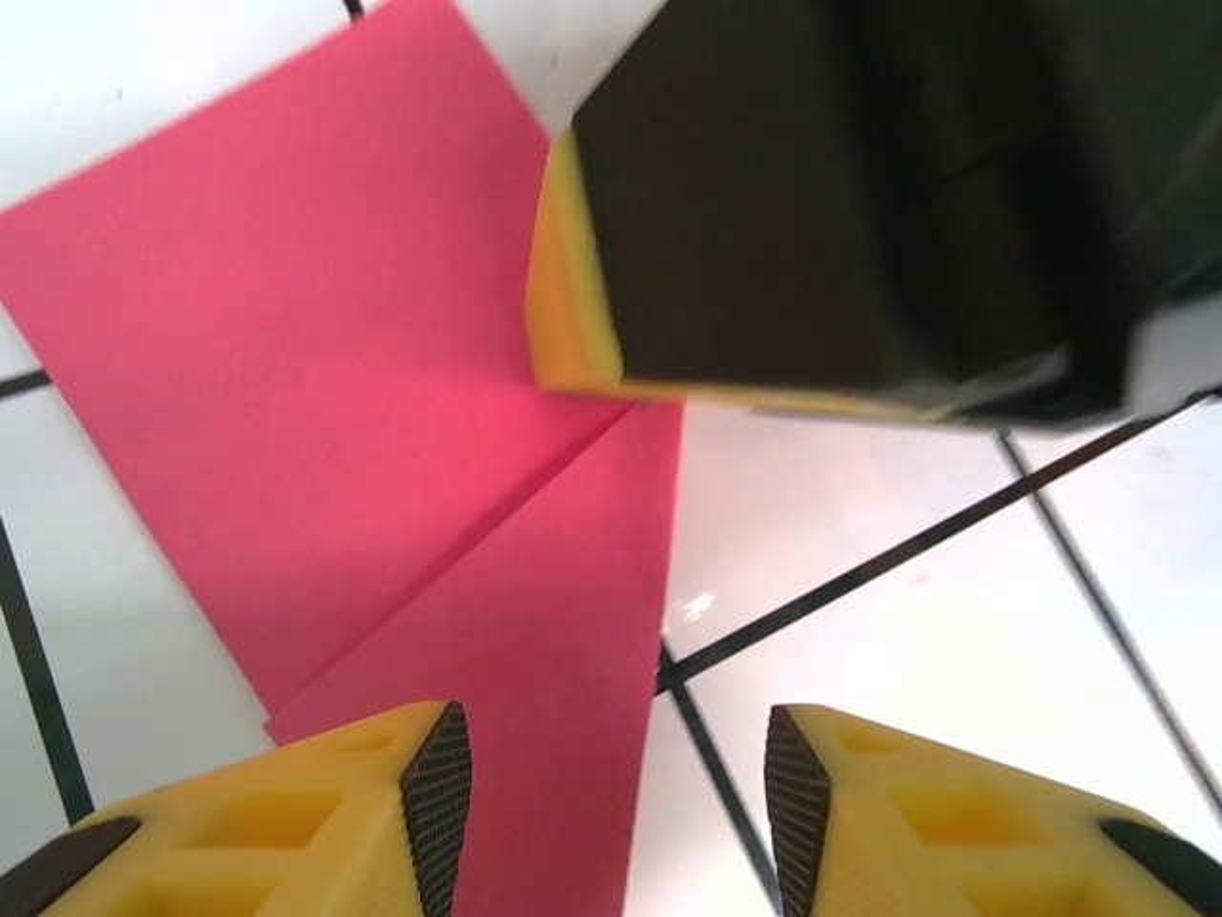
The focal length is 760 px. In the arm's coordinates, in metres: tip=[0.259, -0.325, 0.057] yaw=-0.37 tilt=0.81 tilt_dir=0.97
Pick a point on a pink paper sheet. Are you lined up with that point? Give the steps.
Pink paper sheet: pixel (562, 591)
Where the gripper would land if it went straight down: (553, 729)
Gap right in the image ~ 0.001 m
Gap up in the image ~ 0.025 m
Image right, in the arm's axes = (cos(yaw), sin(yaw)) = (cos(-0.37), sin(-0.37)) = (0.932, -0.362)
Image up, in the arm's axes = (-sin(yaw), cos(yaw)) = (0.362, 0.932)
Move = gap right * image right + gap up * image up = 0.001 * (0.932, -0.362) + 0.025 * (0.362, 0.932) = (0.010, 0.023) m
New position = tip + move = (0.259, -0.325) + (0.010, 0.023) = (0.269, -0.302) m
Length of the move = sqrt(0.010**2 + 0.023**2) = 0.025 m
Lined up (within 0.02 m)? 0.025 >= 0.02, so no
